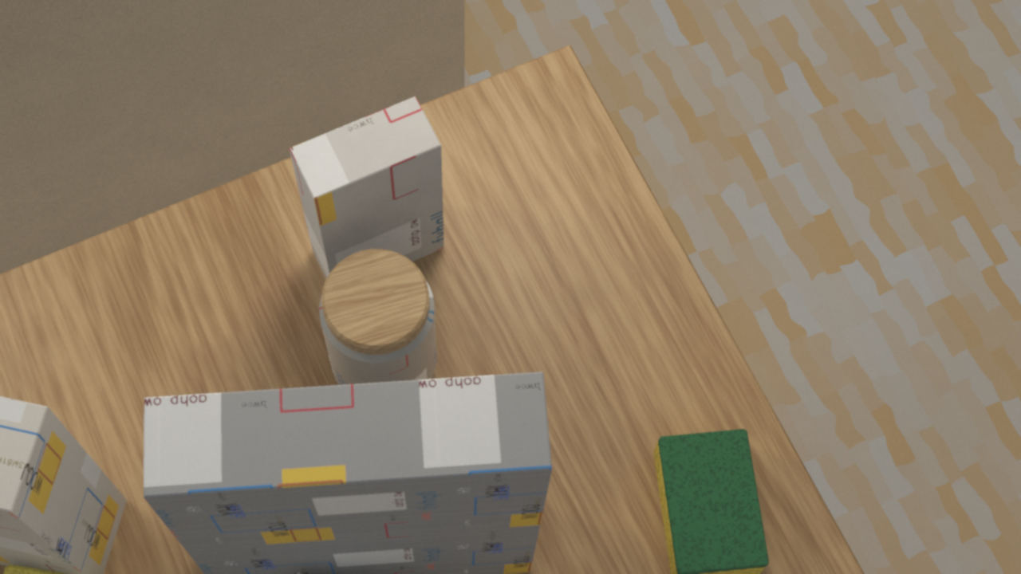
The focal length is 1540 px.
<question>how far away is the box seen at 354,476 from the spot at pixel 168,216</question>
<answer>Taking depth into account, the spot at pixel 168,216 and the box seen at 354,476 are 409 millimetres apart.</answer>
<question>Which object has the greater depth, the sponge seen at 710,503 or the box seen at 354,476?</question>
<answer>Comparing the box seen at 354,476 and the sponge seen at 710,503, the more distant object is the sponge.</answer>
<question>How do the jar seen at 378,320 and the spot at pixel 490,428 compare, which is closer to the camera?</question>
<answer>Depth-wise, of the jar seen at 378,320 and the spot at pixel 490,428, the nearer is the spot at pixel 490,428.</answer>
